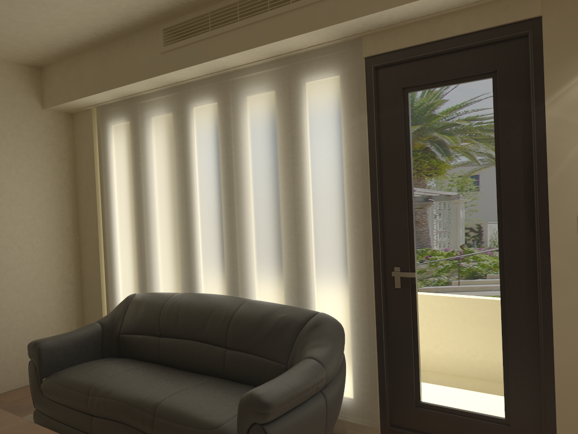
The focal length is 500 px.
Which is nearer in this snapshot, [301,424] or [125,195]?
[301,424]

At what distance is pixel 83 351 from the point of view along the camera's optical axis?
3.89 metres

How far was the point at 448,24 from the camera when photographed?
2824mm

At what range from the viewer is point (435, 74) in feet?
9.58

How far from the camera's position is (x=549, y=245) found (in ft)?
8.49

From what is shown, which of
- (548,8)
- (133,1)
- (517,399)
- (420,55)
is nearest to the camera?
(548,8)

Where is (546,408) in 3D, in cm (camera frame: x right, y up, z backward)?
(135, -101, -263)

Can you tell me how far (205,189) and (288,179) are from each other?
817 mm

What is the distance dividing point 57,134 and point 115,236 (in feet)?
4.00

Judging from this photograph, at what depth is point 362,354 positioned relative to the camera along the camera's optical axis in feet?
10.6

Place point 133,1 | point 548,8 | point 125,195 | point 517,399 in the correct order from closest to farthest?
1. point 548,8
2. point 517,399
3. point 133,1
4. point 125,195

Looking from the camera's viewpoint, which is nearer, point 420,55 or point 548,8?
point 548,8

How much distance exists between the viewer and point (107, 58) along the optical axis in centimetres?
422

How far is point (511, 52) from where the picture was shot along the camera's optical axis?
268 cm

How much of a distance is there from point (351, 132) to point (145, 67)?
181cm

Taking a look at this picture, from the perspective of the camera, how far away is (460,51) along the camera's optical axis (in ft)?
9.29

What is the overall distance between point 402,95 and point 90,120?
3251 millimetres

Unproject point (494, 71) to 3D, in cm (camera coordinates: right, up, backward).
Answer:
(113, 80, -274)

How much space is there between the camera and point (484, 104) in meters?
2.80

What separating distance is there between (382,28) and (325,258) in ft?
4.89

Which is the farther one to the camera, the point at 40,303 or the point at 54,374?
the point at 40,303

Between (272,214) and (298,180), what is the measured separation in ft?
1.09

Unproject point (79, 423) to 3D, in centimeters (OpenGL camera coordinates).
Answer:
(-139, -138, -334)
